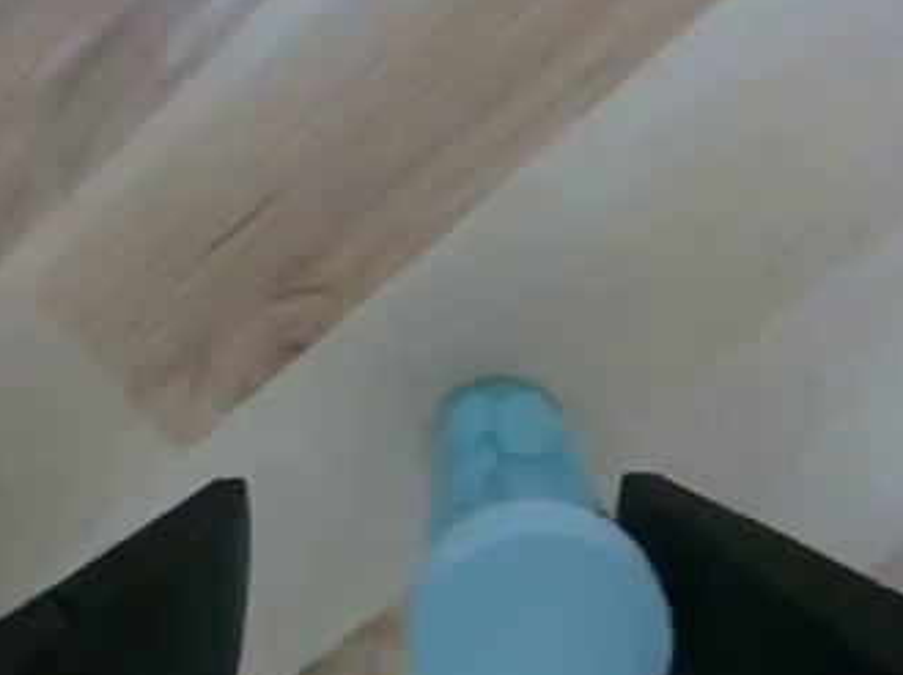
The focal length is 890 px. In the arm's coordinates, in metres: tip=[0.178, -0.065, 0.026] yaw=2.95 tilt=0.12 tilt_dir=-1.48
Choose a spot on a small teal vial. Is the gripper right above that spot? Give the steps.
Small teal vial: at (531, 580)
Where the gripper would land: (433, 517)
Offset right in the picture: about 0.009 m
Offset up in the picture: about 0.003 m
Picture right, in the arm's axes = (cos(yaw), sin(yaw)) = (cos(2.95), sin(2.95)) = (-0.982, 0.190)
Picture up, in the arm's axes = (-sin(yaw), cos(yaw)) = (-0.190, -0.982)
Move = offset right * picture right + offset up * picture up = 0.009 * (-0.982, 0.190) + 0.003 * (-0.190, -0.982) = (-0.009, -0.001) m
Target = tip + move = (0.178, -0.065) + (-0.009, -0.001) = (0.169, -0.066) m
Distance to move = sqrt((-0.009)^2 + (-0.001)^2) = 0.009 m
Lined up (within 0.02 m)? 0.009 < 0.02, so yes
